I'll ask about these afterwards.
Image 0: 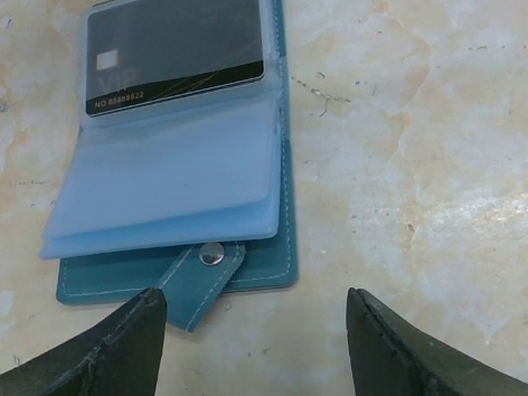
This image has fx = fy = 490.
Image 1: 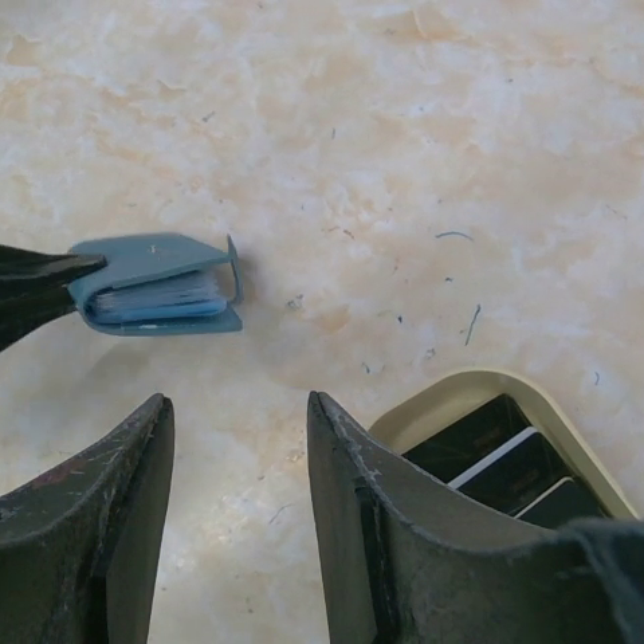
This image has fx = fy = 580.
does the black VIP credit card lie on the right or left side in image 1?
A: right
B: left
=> A
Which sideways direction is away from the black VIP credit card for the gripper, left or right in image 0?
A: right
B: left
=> A
